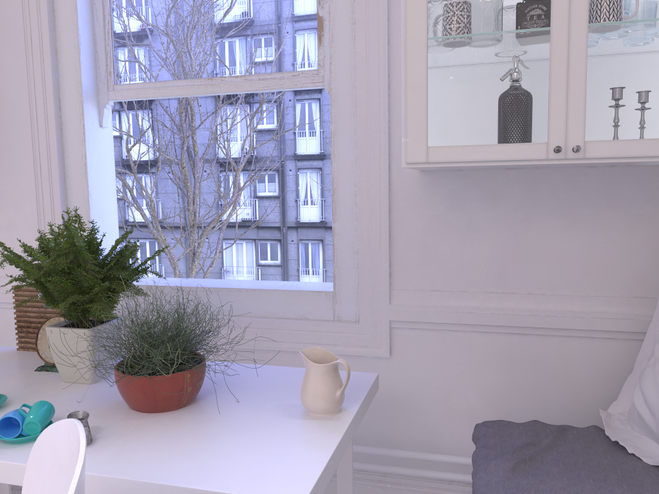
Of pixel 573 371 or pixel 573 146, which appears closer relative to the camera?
pixel 573 146

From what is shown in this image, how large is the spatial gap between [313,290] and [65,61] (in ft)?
4.42

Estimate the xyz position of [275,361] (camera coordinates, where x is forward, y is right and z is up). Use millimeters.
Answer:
(2134, -201, -430)

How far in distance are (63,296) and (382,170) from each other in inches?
42.0

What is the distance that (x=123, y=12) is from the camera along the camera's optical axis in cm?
231

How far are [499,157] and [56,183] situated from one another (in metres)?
1.75

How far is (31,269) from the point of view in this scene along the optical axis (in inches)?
64.6

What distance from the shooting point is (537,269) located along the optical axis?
1.85 meters

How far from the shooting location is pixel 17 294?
2038mm

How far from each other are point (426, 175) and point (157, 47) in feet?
3.99

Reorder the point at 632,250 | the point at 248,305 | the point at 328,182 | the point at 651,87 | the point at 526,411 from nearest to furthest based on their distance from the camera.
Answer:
the point at 651,87 < the point at 632,250 < the point at 526,411 < the point at 248,305 < the point at 328,182

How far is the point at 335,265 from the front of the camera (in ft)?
6.78

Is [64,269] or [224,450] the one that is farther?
[64,269]

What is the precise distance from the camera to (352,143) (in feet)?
6.56

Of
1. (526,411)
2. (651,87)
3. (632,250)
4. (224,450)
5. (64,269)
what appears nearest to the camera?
(224,450)

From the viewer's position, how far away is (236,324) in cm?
216

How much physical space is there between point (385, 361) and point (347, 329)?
6.9 inches

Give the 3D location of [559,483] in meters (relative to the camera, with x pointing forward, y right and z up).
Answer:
(1.34, 0.54, -0.56)

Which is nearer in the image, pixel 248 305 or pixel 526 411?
pixel 526 411

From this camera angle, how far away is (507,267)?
1.87m

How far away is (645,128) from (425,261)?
79 cm

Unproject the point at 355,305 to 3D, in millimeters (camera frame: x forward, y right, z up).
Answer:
(2063, 94, -213)

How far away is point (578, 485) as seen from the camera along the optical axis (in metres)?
1.33
